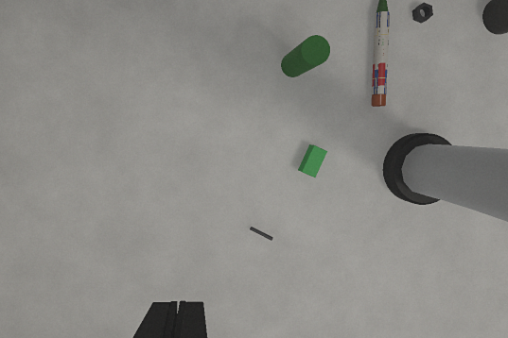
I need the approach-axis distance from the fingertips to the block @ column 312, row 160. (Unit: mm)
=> 306 mm
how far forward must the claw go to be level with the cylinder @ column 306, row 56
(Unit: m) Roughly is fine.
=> 0.24 m
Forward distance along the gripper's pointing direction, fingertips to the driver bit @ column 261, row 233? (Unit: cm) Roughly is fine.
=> 32 cm
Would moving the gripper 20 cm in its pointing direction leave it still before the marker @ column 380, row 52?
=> yes
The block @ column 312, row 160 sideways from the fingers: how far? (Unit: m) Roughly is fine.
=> right by 0.14 m
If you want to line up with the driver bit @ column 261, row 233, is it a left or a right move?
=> right
